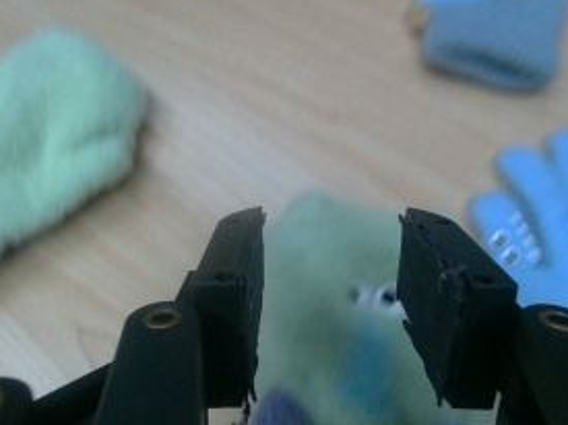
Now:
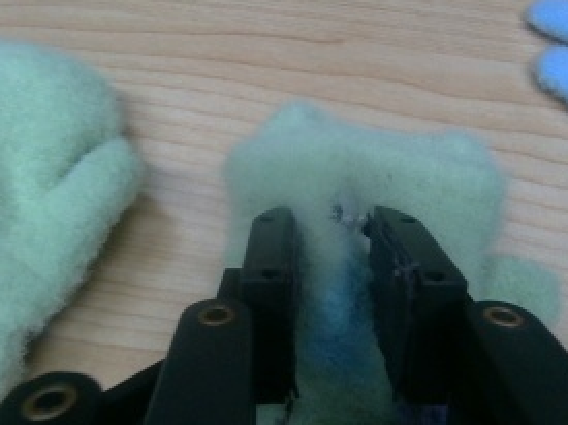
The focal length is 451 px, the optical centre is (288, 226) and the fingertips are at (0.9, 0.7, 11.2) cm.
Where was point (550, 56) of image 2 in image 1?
[489, 197]
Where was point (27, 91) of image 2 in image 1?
[80, 82]
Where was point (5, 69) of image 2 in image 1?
[74, 61]
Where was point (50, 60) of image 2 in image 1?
[106, 64]
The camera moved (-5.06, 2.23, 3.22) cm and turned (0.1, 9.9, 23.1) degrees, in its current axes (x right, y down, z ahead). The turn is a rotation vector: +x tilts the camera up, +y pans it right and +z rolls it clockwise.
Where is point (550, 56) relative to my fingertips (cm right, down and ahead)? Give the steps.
Match in image 1: (489, 197)
Lens distortion: small
Corrected for the turn = (489, 197) rotated by (-0.1, -9.9, -23.1) degrees = (378, 142)
Shift in x = 378 - 550 = -172 px
Pixels from centre = 378 - 288 = 90 px
Depth = (focal length * move right - pixels from centre * move ahead) / shift = (451 * (-5.06) - 90 * 3.22) / (-172) = (-2282.06 - 289.8) / (-172) = -2571.86 / (-172) = 15.0 cm
Right of the camera ~ 8.9 cm
Down from the camera ~ -5.7 cm
From the fingertips = (right, down, depth) - fingertips = (8.9, -5.7, 15.0) - (0.9, 0.7, 11.2) = (8.0, -6.4, 3.8) cm
Is that point where the fingertips would close? no
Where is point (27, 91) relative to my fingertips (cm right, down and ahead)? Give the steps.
Match in image 1: (80, 82)
Lens distortion: small
Corrected for the turn = (80, 82) rotated by (-0.1, -9.9, -23.1) degrees = (-68, 187)
Shift in y = 187 - 91 = 96 px
Pixels from centre = 187 - 226 = -39 px
Depth = (focal length * move down - pixels from centre * move ahead) / shift = (451 * 2.23 - (-39) * 3.22) / 96 = (1005.73 - (-125.58)) / 96 = 1131.31 / 96 = 11.8 cm
Right of the camera = (x - centre x) * depth / focal length = (27 - 288) * 11.8 / 451 = -6.8 cm
Down from the camera = (y - centre y) * depth / focal length = (91 - 226) * 11.8 / 451 = -3.5 cm
From the fingertips = (right, down, depth) - fingertips = (-6.8, -3.5, 11.8) - (0.9, 0.7, 11.2) = (-7.7, -4.2, 0.6) cm
Is that point where the fingertips would close? no
